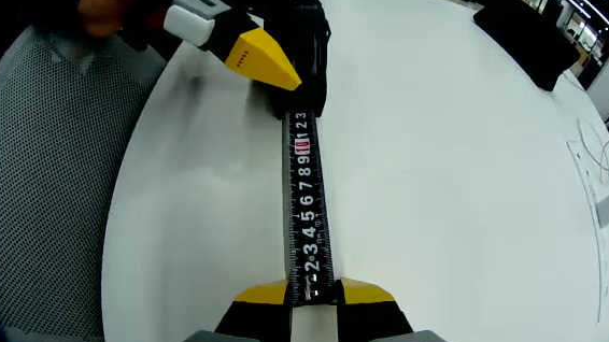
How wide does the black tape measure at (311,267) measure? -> 0.9 in
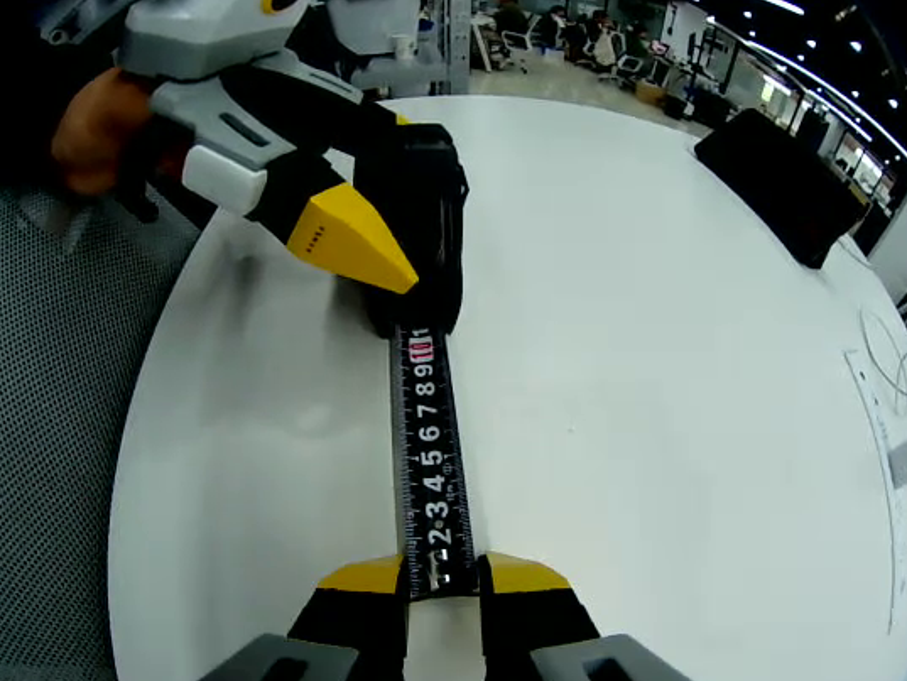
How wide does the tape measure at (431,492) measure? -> 0.9 in
